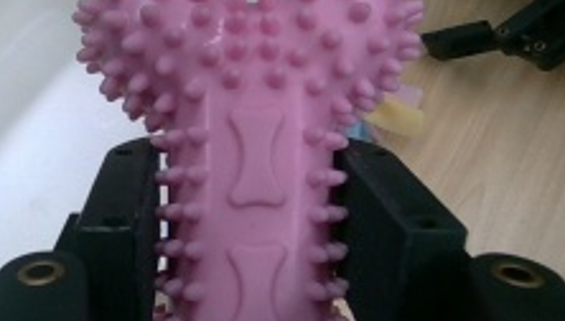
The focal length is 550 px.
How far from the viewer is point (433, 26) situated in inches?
14.94

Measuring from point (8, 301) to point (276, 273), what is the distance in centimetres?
3.7

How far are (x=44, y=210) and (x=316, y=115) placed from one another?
247 mm

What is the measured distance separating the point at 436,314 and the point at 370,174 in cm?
2.2

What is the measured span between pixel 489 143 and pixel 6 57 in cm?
29.3

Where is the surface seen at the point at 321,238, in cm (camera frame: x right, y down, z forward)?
(0.6, 1.2, 8.7)

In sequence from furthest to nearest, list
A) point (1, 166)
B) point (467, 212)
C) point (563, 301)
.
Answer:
1. point (467, 212)
2. point (1, 166)
3. point (563, 301)

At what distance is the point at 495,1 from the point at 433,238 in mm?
359

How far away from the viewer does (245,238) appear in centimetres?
8.1

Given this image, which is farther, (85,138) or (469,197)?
(469,197)

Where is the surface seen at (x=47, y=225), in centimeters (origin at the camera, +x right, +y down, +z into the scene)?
(-12.8, 3.6, 28.6)

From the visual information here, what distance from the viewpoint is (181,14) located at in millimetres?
80

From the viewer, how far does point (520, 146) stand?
35.5 centimetres

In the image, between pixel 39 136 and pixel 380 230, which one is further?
pixel 39 136

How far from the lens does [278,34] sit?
0.274 ft

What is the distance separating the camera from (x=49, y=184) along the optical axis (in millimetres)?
293

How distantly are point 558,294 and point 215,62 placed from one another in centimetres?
5.2

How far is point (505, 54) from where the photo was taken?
33.8cm

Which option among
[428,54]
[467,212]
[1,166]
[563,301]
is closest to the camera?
[563,301]

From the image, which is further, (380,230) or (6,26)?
(6,26)

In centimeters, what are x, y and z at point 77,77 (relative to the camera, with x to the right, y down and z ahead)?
(-12.2, -5.0, 31.5)

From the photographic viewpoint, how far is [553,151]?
0.36m

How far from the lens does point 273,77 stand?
0.267 feet
